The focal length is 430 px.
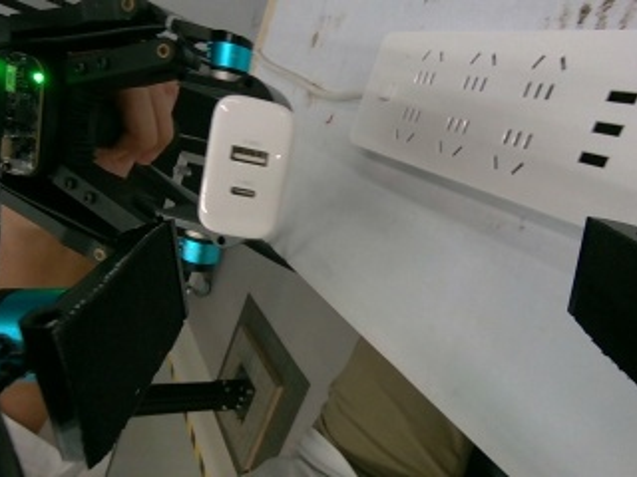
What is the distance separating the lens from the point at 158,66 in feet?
0.550

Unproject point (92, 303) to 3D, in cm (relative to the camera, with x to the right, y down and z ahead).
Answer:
(-3.5, 1.0, 6.8)

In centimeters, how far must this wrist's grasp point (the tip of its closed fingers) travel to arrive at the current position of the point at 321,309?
141.3

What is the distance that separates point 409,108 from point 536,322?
0.512 ft

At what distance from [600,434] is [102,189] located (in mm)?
242

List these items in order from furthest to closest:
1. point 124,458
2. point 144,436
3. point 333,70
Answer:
point 124,458
point 144,436
point 333,70

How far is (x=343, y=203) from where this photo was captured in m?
0.377

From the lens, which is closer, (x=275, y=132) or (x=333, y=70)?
(x=275, y=132)

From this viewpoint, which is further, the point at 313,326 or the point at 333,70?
the point at 313,326

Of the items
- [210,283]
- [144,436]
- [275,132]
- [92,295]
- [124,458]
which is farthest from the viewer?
[124,458]

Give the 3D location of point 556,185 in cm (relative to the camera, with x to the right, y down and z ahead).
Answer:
(11.1, -2.5, 19.7)

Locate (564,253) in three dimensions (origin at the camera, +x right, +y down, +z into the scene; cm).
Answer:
(12.6, 0.8, 21.6)

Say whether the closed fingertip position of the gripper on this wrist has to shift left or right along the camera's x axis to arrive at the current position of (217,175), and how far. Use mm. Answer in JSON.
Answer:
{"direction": "left", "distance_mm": 47}

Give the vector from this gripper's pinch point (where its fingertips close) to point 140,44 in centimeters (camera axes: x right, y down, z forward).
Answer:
(-8.1, -8.1, 5.6)

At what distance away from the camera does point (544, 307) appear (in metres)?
0.220

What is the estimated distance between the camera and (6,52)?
182 mm

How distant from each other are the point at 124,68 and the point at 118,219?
0.060m

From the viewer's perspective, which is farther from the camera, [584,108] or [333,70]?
[333,70]

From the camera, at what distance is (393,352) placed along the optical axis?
301mm

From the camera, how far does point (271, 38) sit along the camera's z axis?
0.562 m

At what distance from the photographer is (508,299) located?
237mm

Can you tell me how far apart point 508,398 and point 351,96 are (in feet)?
0.914

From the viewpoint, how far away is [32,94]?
6.91 inches

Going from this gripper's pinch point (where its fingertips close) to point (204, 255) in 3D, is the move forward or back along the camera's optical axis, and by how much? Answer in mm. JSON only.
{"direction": "forward", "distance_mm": 67}

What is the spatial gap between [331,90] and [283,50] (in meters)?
0.144

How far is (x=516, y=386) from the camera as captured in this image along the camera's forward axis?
225 mm

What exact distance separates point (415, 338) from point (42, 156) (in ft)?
0.758
